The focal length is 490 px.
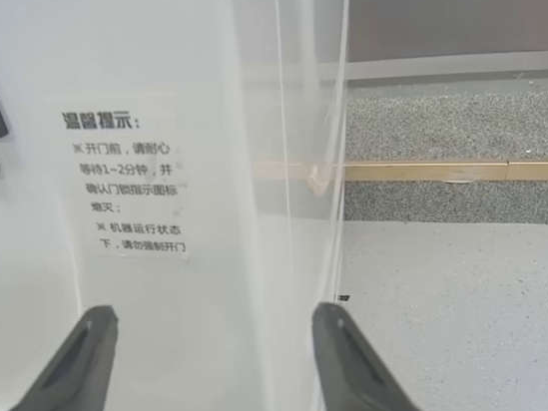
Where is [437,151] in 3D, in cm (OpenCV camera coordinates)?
(27.1, -8.9, 87.3)

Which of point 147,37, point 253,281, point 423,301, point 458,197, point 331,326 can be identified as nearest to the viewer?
point 331,326

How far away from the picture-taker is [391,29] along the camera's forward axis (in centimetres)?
108.1

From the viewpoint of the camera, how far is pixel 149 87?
0.413ft

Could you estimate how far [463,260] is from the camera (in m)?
0.820

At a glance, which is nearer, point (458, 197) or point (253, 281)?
point (253, 281)

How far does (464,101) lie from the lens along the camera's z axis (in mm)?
1020

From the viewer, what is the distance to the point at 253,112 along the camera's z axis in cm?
13.8

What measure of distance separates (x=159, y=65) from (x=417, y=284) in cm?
71.8

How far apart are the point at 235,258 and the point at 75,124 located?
6.2 cm

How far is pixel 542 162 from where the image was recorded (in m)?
0.829

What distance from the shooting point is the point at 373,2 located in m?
1.055

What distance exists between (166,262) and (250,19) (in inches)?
3.06

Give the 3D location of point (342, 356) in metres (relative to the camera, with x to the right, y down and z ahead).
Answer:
(0.012, 0.027, 0.088)

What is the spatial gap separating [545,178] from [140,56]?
847 millimetres

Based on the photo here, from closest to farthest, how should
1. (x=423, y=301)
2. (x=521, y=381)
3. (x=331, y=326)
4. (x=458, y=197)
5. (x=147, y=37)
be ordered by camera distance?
(x=331, y=326) → (x=147, y=37) → (x=521, y=381) → (x=423, y=301) → (x=458, y=197)

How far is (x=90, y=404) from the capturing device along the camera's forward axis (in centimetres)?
7.9

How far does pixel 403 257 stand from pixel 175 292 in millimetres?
710

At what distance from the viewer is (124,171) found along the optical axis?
141 millimetres

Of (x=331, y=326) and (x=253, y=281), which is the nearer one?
(x=331, y=326)

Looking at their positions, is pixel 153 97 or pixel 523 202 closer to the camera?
pixel 153 97

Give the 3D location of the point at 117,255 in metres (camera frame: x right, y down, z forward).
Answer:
(-0.053, 0.017, 0.160)

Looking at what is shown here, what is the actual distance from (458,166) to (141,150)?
2.569 feet
